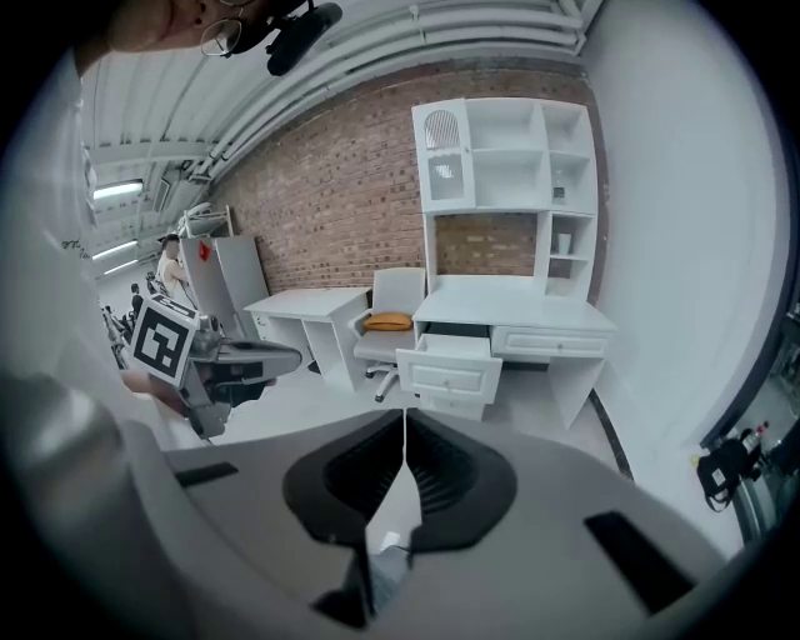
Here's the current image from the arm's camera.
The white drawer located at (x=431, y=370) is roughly 1.2 feet across.
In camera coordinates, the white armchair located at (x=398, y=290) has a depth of 4.9 feet.
